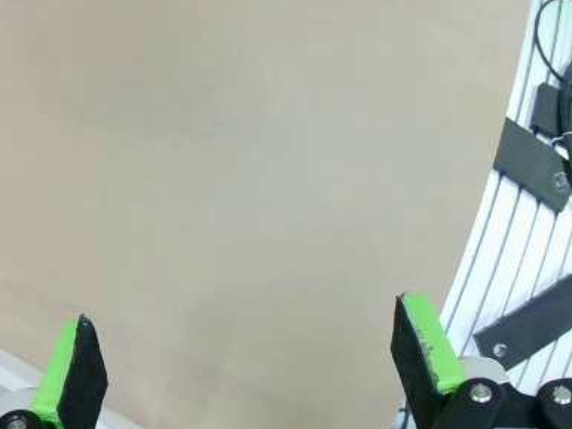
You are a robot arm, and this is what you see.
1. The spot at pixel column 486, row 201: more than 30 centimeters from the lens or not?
yes
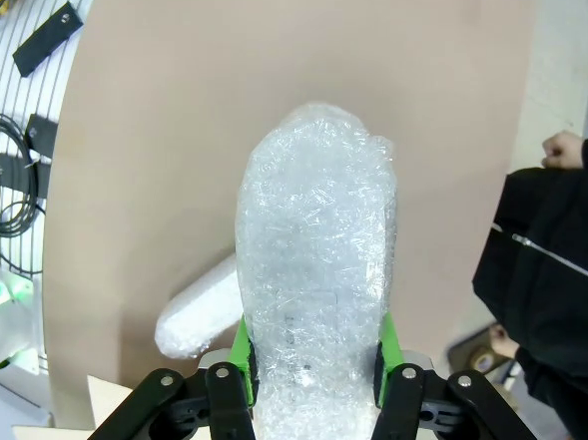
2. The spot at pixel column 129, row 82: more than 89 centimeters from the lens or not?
no
